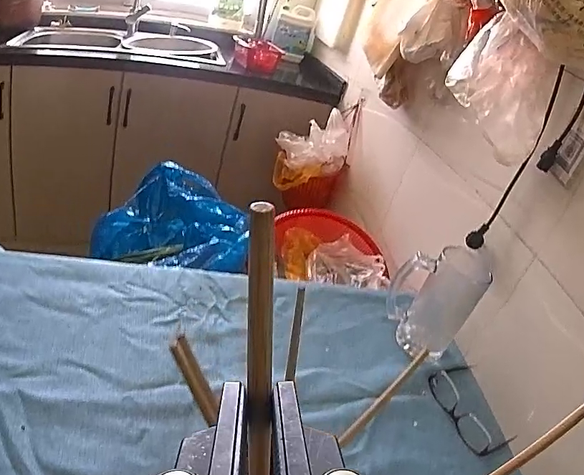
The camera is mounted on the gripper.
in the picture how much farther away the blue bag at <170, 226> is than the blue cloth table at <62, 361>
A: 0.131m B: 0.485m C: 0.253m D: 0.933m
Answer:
B
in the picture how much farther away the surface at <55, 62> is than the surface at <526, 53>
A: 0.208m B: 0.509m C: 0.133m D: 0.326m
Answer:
B
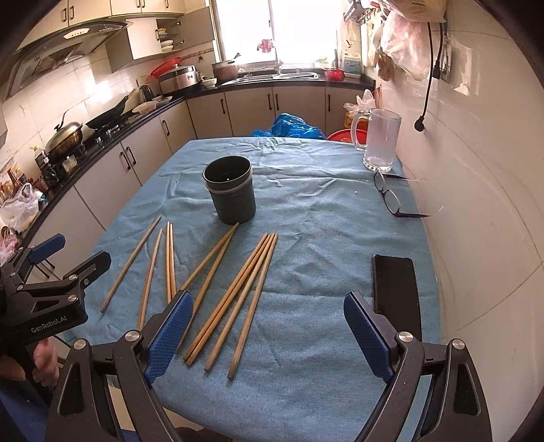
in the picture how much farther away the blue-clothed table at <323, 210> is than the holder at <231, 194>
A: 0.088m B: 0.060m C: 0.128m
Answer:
B
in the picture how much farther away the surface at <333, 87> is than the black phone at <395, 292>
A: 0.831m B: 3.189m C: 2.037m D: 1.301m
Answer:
A
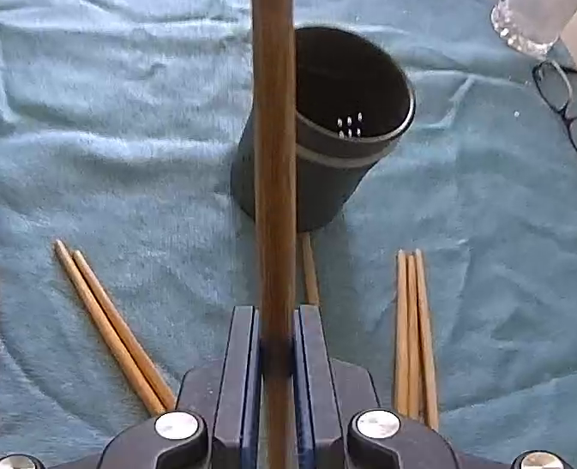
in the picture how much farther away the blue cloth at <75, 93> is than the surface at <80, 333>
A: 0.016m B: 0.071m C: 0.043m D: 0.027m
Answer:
B
